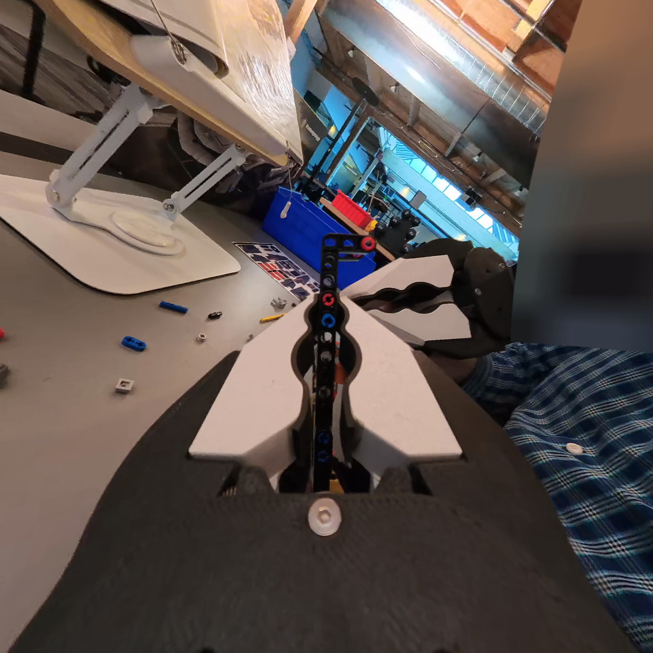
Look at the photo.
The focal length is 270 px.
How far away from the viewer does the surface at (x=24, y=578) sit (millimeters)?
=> 104 mm
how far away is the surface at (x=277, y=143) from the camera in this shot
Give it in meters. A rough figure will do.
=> 0.32 m
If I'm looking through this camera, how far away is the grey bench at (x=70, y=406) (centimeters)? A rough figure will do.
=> 15 cm
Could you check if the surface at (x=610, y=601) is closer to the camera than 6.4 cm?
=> no
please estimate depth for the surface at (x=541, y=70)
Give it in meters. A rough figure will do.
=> 3.06 m
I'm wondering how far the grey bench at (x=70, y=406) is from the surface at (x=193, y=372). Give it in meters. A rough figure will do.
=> 0.08 m
